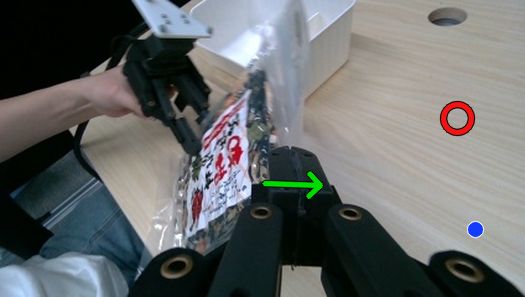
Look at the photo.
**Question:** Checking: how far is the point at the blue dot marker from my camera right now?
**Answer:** 23.6 centimetres.

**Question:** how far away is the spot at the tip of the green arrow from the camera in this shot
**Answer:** 8.4 centimetres.

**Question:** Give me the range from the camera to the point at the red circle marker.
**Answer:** 30.0 centimetres.

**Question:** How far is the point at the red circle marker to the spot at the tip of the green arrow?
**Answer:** 30.0 centimetres.

